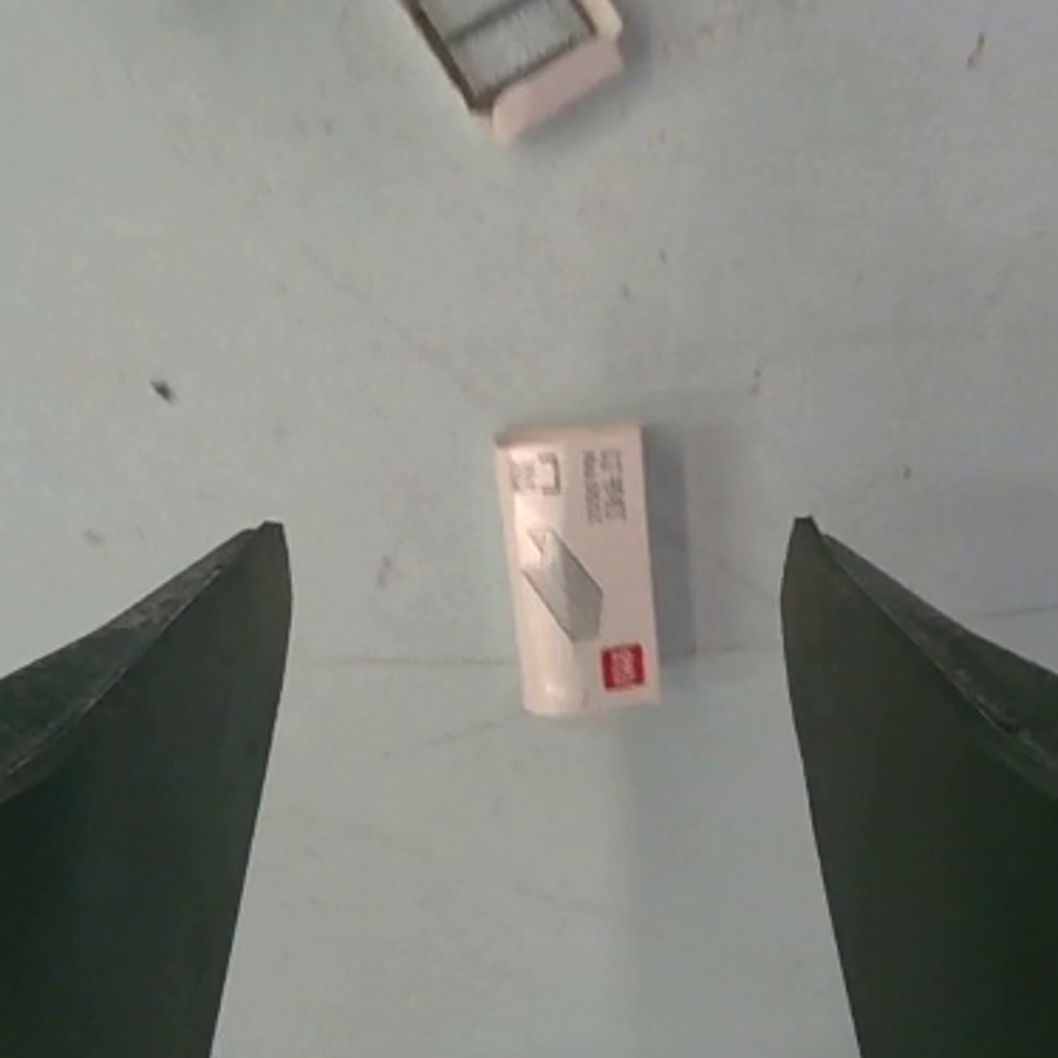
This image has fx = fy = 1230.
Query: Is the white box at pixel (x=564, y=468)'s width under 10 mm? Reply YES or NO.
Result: NO
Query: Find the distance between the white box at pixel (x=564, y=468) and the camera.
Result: 233 mm
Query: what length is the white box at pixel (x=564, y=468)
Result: 55 mm
